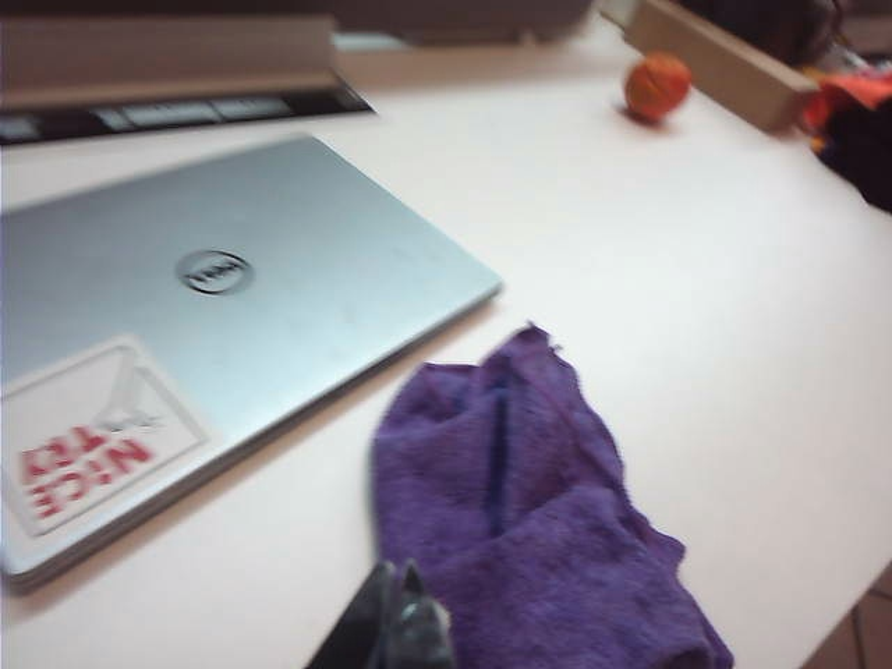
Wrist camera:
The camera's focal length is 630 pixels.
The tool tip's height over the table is 8.0 inches.
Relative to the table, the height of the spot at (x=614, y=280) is 0.0 inches.
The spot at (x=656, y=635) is 1.5 inches above the table.
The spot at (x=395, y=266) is 0.7 inches above the table.
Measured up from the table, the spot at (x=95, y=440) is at 0.8 inches.
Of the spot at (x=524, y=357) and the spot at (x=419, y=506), the spot at (x=419, y=506) is lower.
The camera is 11.6 inches above the table.
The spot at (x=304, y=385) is 0.8 inches above the table.
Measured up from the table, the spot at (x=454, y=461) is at 1.0 inches.
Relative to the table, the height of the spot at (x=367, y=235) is 0.7 inches.
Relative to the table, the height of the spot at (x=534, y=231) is 0.0 inches.
